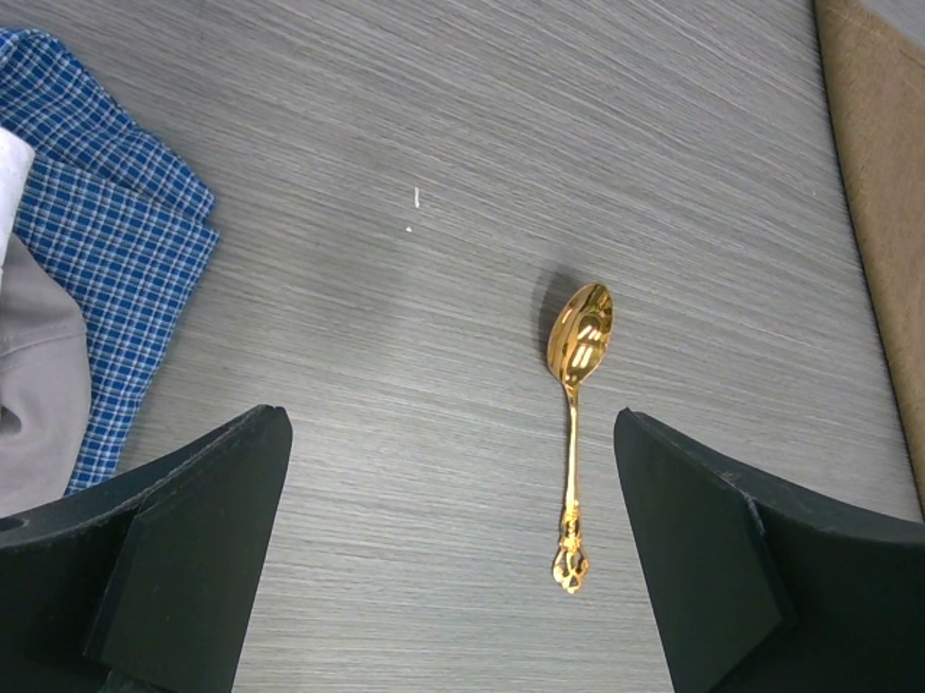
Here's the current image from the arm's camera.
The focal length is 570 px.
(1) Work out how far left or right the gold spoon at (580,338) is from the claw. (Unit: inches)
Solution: right 2.8 inches
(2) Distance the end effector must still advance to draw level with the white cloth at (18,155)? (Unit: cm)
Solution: 11.0 centimeters
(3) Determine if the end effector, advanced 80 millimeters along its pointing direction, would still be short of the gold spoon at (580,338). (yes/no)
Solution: yes
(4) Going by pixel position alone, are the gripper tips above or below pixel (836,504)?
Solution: above
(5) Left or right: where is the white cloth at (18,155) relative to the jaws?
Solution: left
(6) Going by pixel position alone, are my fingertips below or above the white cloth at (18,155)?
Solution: below
